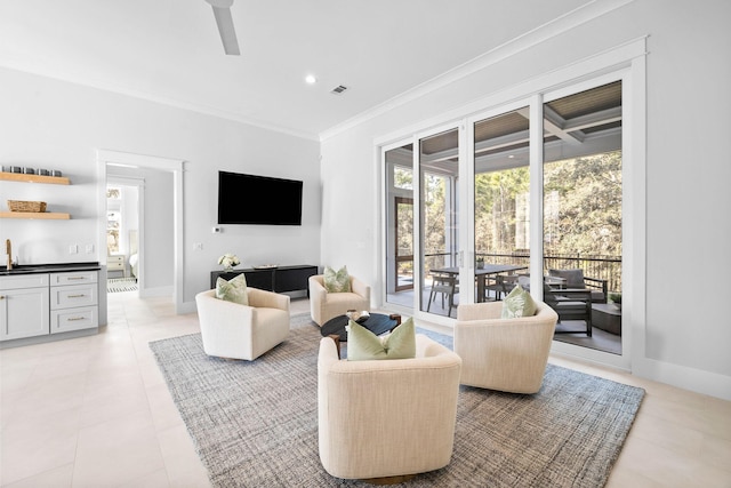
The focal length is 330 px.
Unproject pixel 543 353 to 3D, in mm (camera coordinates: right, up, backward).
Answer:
(1321, -815, -2436)

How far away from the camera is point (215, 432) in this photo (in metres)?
2.08

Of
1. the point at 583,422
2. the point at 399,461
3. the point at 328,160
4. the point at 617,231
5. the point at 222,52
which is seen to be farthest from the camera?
the point at 328,160

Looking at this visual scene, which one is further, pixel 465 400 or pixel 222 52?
pixel 222 52

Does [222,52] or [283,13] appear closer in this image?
[283,13]

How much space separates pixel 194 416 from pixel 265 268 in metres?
3.62

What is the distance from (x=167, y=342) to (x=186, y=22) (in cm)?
340

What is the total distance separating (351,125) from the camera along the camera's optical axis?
19.4 ft

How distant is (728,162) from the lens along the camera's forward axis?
2430 millimetres

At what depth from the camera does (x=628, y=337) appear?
2.94 m

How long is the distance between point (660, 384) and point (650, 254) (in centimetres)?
108

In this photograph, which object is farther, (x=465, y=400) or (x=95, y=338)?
(x=95, y=338)

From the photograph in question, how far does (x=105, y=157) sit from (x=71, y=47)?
1.38 meters

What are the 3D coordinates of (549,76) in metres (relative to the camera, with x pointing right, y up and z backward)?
(1.88, 1.71, -3.33)

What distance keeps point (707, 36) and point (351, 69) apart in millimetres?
3258

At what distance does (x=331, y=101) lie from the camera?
5035 millimetres

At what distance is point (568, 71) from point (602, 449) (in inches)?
127

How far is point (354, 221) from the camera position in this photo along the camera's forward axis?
232 inches

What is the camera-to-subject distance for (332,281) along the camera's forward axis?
4691 millimetres

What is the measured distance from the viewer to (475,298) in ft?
13.4

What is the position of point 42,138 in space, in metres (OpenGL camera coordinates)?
(-4.09, 1.33, -4.16)

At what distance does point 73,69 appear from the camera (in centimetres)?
414

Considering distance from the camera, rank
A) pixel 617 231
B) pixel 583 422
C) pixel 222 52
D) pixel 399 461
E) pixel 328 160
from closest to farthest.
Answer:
pixel 399 461 → pixel 583 422 → pixel 617 231 → pixel 222 52 → pixel 328 160
